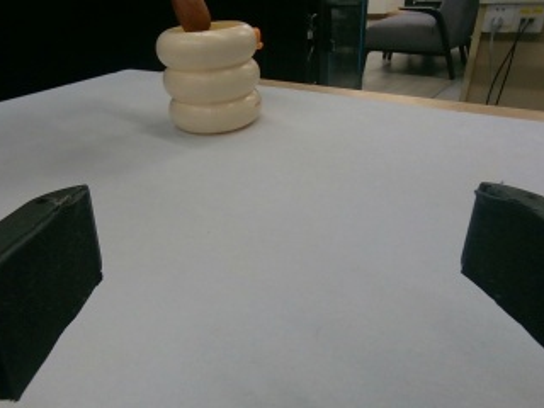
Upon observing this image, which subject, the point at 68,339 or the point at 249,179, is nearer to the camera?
the point at 68,339

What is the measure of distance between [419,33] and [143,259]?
346.4 centimetres

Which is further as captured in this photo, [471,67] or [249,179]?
[471,67]

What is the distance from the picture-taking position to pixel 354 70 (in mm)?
2060

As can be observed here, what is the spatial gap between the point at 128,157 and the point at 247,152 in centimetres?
11.7

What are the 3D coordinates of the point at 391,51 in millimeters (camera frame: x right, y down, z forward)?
(1067, -1361, 3345)

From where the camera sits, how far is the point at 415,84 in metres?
3.06

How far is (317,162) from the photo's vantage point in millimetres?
319

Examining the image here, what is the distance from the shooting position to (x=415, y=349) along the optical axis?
6.22 inches

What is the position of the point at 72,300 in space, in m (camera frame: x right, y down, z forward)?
(-0.043, 0.021, 0.078)

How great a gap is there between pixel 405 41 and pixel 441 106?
3.15m

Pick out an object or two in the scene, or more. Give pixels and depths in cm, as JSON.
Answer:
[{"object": "bare worktop", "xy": [320, 211], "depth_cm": 25.2}, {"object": "holder", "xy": [213, 80], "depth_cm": 35.3}]

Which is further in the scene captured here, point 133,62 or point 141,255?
point 133,62

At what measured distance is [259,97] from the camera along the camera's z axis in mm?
398

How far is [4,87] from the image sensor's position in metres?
0.75

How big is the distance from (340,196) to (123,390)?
7.17 inches

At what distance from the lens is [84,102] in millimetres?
532

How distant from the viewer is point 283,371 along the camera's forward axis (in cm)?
15.2
